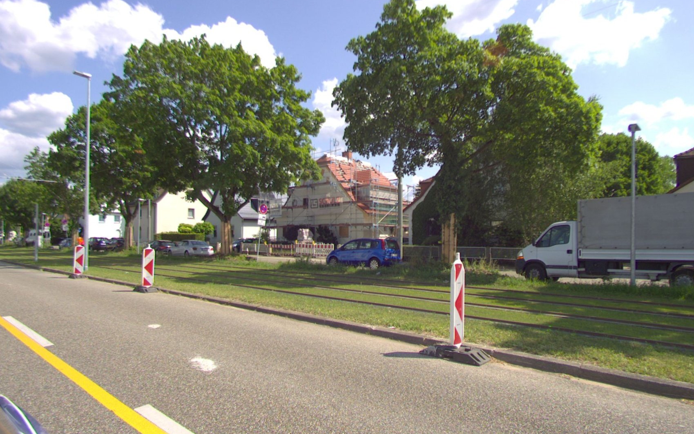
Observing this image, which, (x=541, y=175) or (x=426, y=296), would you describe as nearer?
(x=426, y=296)

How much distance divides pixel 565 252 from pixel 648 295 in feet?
10.6

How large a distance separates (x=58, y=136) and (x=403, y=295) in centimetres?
3920

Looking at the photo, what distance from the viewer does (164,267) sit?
22324mm

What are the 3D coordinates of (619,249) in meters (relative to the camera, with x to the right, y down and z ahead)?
(8.36, 0.98, 12.36)

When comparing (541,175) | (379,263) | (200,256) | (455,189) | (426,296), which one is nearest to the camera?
(426,296)

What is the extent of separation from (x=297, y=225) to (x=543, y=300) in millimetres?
35072

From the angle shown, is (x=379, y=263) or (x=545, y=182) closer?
(x=379, y=263)

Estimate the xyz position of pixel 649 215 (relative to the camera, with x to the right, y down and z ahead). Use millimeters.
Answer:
(8955, -42, 11921)

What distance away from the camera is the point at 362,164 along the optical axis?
154ft

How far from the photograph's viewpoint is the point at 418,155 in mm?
18384

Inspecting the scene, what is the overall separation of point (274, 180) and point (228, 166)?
5.71 metres

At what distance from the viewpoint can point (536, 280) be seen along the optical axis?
41.4 feet

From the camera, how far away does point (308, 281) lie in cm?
1456

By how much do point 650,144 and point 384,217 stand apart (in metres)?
26.6

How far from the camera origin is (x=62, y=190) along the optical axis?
48224 mm

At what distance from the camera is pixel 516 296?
10568 millimetres

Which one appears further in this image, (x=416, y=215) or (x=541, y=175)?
(x=416, y=215)

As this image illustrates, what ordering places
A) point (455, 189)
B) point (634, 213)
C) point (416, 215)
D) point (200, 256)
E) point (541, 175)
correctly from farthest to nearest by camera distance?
point (416, 215), point (200, 256), point (541, 175), point (455, 189), point (634, 213)

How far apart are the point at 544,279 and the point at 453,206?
4297mm

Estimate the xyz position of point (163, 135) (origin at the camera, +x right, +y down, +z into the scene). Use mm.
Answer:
(-10636, -4622, 23929)

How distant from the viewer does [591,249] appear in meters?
12.9

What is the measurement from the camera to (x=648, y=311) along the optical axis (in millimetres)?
8247
